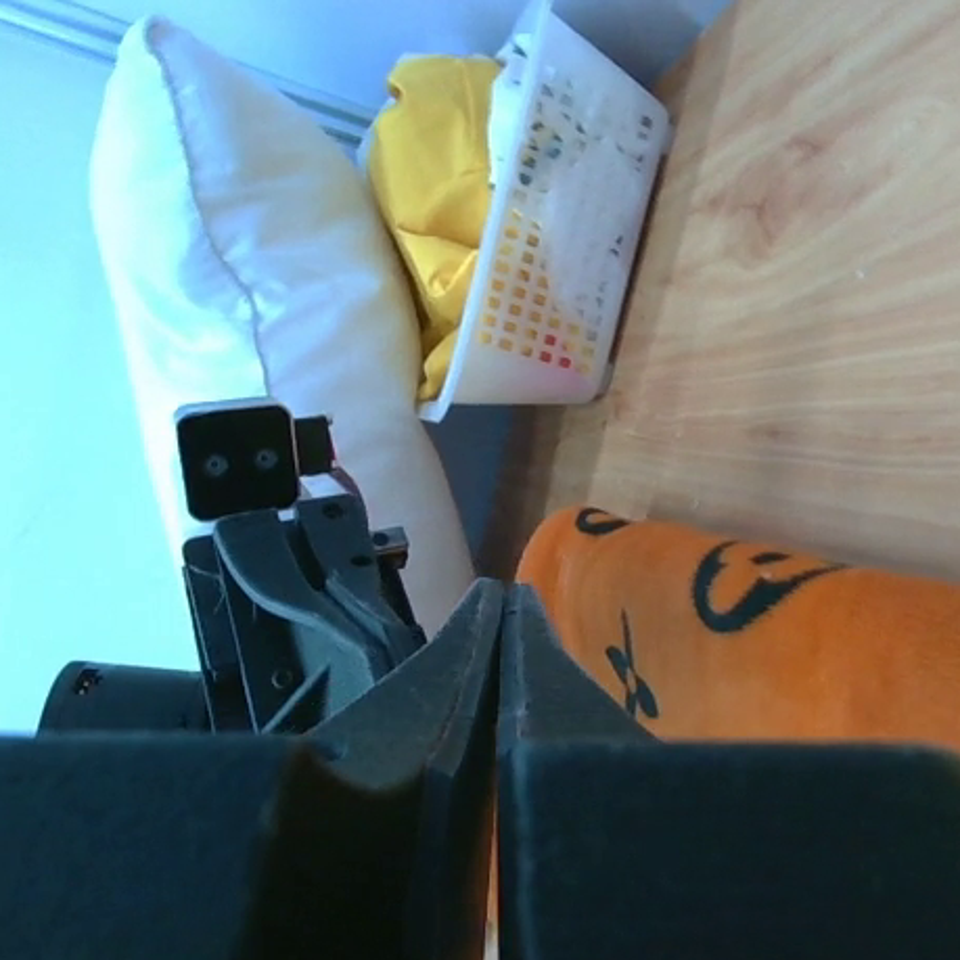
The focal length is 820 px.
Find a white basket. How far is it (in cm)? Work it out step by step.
Position in the image: (590, 130)
Edges: (512, 401), (599, 52)
Size in pixels = sqrt((599 - 512)**2 + (401 - 52)**2) = 360 px
Actual size ~ 21.3 cm
Depth = focal length * actual size / size in pixels = 820 * 21.3 / 360 = 48.5 cm
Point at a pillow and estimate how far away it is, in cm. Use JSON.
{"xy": [245, 249], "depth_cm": 48.0}
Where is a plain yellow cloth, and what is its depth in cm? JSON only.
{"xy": [427, 141], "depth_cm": 50.0}
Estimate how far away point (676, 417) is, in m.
0.413
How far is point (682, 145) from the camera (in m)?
0.492
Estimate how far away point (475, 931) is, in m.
0.097
